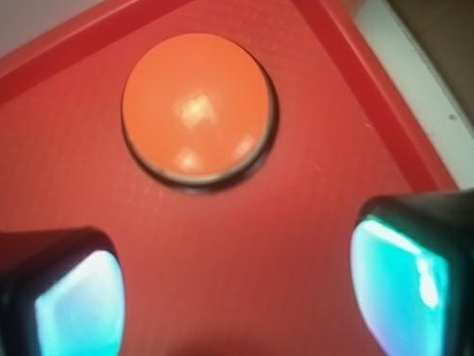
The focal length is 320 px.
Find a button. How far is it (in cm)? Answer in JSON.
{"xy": [195, 107], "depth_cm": 15.1}
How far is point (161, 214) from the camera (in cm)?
17.7
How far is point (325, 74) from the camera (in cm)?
19.3
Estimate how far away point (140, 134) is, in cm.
14.9
